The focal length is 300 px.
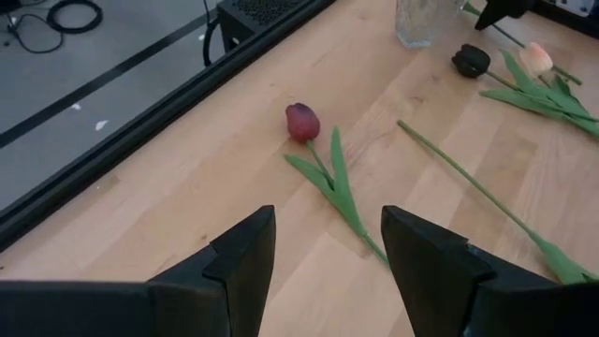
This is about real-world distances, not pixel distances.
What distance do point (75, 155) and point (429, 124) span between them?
57.68 inches

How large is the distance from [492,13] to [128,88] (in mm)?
1583

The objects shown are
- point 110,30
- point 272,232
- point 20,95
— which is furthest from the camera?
point 110,30

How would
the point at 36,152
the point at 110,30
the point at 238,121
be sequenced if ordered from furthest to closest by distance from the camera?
the point at 110,30, the point at 36,152, the point at 238,121

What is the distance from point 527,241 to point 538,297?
324 millimetres

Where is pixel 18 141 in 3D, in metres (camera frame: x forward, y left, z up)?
(1.314, 1.241, 0.130)

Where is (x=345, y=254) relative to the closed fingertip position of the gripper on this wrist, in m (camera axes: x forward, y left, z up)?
(0.173, -0.031, -0.058)

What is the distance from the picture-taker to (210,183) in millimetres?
308

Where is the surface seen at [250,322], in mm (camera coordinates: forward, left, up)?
(74, 13, -37)

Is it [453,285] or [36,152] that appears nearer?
[453,285]

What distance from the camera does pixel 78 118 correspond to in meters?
1.398

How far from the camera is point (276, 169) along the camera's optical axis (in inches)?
12.66

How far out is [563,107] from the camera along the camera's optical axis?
384 millimetres

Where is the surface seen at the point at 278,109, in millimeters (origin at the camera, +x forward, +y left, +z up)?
(363, 28, 75)

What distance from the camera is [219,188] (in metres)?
0.306

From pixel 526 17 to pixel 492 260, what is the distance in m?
0.617

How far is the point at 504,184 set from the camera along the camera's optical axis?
33.3 centimetres

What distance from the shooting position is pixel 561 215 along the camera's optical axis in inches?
12.53

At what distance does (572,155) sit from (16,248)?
0.589 m

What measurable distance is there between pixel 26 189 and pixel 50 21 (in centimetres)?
111.7

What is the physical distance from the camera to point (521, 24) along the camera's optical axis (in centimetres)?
49.1

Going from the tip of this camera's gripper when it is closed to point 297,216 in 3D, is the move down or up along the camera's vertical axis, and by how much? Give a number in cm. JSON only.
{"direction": "down", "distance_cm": 2.5}

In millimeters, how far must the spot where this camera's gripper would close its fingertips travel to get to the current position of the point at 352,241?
189

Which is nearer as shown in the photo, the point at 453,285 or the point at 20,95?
the point at 453,285

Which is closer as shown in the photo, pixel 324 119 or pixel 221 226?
pixel 221 226

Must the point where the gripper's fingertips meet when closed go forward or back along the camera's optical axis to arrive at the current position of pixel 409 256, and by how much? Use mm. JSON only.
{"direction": "back", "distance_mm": 24}

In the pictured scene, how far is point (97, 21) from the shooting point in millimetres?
1741
